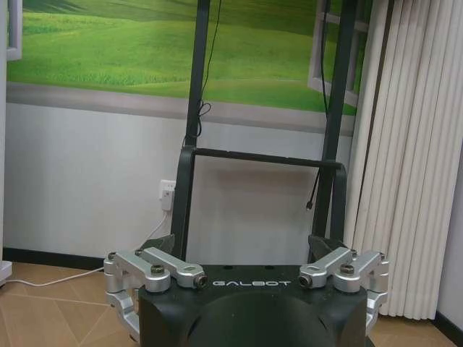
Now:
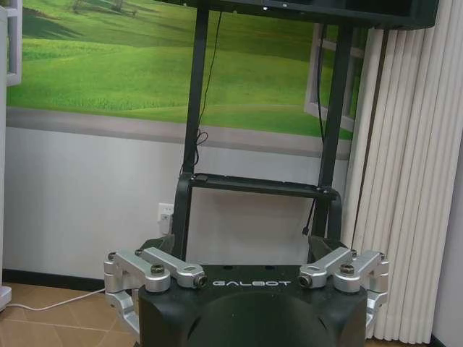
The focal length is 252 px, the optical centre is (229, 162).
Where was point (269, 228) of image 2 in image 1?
[272, 206]
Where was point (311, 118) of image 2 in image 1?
[315, 94]
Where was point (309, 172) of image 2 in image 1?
[313, 148]
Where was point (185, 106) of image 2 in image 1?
[187, 81]
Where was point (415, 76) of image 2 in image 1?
[421, 47]
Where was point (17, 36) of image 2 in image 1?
[17, 10]
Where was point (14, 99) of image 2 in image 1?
[14, 74]
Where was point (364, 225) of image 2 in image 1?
[368, 199]
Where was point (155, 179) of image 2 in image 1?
[156, 156]
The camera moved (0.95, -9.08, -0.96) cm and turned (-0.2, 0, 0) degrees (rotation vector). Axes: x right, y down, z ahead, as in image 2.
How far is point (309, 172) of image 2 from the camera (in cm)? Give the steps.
Match in image 1: (313, 148)
Lens distortion: small
With the camera's turn undone = (313, 148) rotated by (0.2, 0, 0) degrees = (313, 147)
Shift in y = 147 − 172 = -25 px
Pixels from centre = 147 − 162 = -15 px
Depth = (focal length × move down − pixels from centre × move ahead) ÷ shift = (252 × (-9.08) − (-15) × (-0.96)) ÷ (-25) = (-2288.16 − 14.4) ÷ (-25) = -2302.56 ÷ (-25) = 92.1 cm
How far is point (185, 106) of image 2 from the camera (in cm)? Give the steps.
Match in image 1: (187, 81)
Lens distortion: small
With the camera's turn undone = (187, 81) rotated by (0.2, 0, 0) degrees = (187, 80)
Shift in y = 80 − 106 = -26 px
Pixels from centre = 80 − 162 = -82 px
Depth = (focal length × move down − pixels from centre × move ahead) ÷ shift = (252 × (-9.08) − (-82) × (-0.96)) ÷ (-26) = (-2288.16 − 78.72) ÷ (-26) = -2366.88 ÷ (-26) = 91.0 cm
